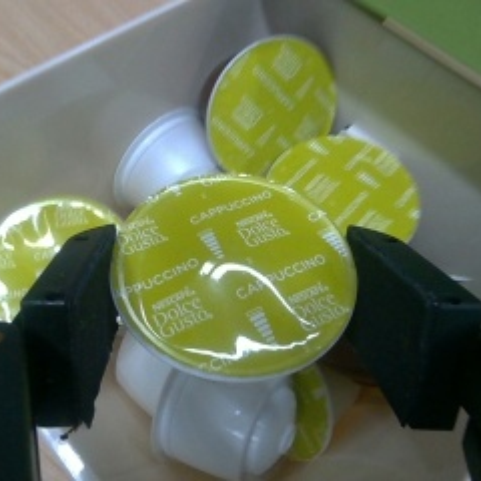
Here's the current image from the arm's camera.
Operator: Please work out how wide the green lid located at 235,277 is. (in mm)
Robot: About 47 millimeters.
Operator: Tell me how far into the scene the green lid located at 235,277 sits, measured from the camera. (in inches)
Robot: About 3.3 inches.
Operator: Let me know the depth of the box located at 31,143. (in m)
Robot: Somewhere near 0.134 meters.
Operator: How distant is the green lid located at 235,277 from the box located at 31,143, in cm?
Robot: ~8.5 centimeters
